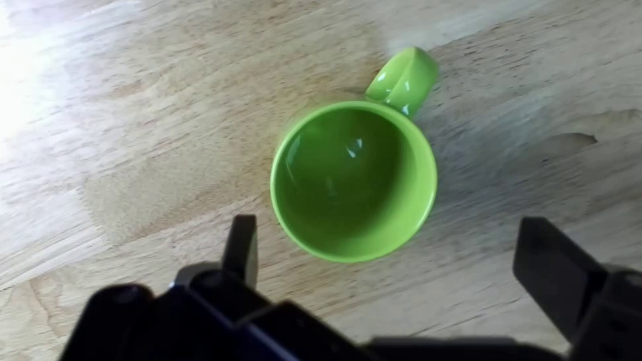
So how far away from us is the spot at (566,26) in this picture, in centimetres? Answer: The camera is separated from the spot at (566,26) by 32.8 centimetres.
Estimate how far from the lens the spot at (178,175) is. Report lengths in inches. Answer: From the viewpoint of this photo, the spot at (178,175) is 13.2 inches away.
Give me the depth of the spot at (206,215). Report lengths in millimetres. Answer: Along the camera's viewing axis, the spot at (206,215) is 345 millimetres out.
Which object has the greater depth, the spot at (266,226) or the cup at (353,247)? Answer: As for the spot at (266,226) and the cup at (353,247), the farther away is the spot at (266,226).
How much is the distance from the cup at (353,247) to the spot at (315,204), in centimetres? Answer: The actual distance between the cup at (353,247) and the spot at (315,204) is close to 5.9 centimetres.
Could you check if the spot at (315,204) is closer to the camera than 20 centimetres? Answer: no
